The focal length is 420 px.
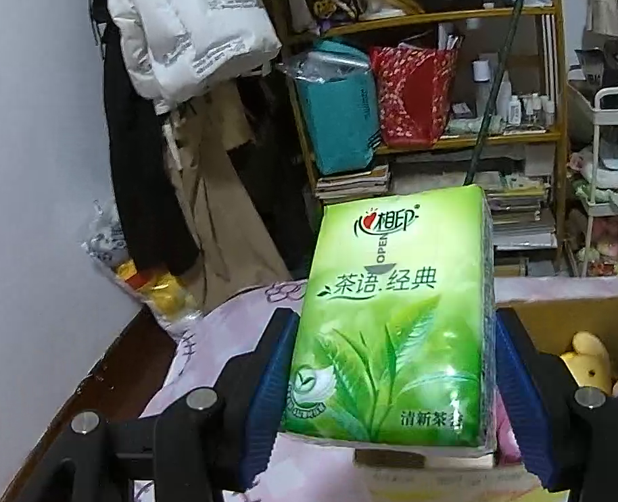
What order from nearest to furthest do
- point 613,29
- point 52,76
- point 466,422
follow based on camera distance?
point 466,422 → point 613,29 → point 52,76

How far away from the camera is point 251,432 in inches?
3.22

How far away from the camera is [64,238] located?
1023mm

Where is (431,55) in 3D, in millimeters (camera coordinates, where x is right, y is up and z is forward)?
(274, 458, 867)

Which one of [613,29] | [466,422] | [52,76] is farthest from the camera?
[52,76]

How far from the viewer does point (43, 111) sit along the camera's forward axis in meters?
0.918

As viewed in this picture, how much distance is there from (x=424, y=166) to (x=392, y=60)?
0.308 meters

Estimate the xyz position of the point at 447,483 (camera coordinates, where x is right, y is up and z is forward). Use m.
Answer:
(0.080, -0.152, 0.228)

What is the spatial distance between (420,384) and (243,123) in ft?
3.568

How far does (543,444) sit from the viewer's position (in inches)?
2.64

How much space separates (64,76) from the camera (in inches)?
37.57

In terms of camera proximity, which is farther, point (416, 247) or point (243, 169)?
point (243, 169)

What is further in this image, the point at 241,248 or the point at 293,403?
the point at 241,248

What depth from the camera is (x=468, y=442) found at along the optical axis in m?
0.081

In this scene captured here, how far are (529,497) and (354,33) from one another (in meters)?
1.006

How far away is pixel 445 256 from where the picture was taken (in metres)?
0.101

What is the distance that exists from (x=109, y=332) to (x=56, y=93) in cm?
70.9

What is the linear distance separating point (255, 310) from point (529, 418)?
1.789ft

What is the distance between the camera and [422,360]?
9.3 cm

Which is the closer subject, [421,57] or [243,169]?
[421,57]

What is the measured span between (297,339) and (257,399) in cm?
2.7

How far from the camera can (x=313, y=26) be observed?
36.09 inches

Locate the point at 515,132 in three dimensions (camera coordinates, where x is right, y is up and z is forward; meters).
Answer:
(0.515, 0.297, 0.929)
